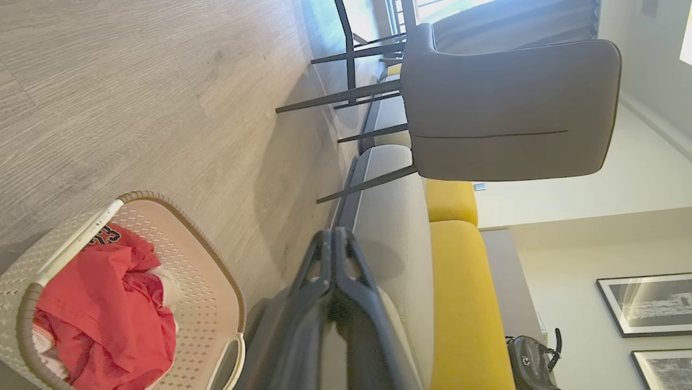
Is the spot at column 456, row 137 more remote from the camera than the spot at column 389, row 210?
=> no
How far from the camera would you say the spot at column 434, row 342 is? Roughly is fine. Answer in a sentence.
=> The camera is 1.6 m from the spot at column 434, row 342.
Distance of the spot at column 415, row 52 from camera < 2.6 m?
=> yes
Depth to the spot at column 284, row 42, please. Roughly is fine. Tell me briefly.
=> Approximately 1.2 m.
